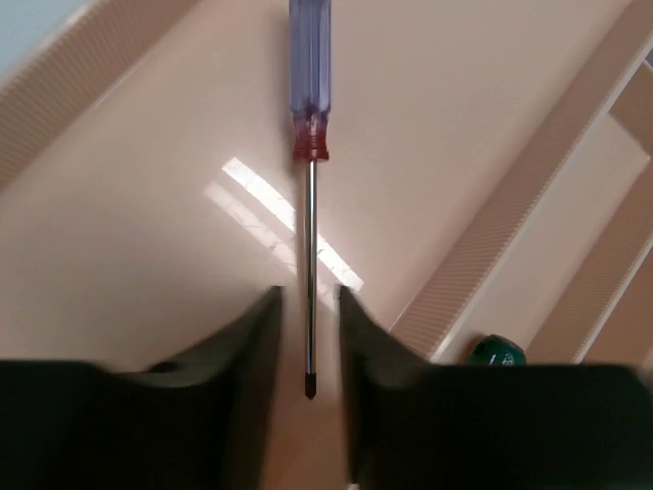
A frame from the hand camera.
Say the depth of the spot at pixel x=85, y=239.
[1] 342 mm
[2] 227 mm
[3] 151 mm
3
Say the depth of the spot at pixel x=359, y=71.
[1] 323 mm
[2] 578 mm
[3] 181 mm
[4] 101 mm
3
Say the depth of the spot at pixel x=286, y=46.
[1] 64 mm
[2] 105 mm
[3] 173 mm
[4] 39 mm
3
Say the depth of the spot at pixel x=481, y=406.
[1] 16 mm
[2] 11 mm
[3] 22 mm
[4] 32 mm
4
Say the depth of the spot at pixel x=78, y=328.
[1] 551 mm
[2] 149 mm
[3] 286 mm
2
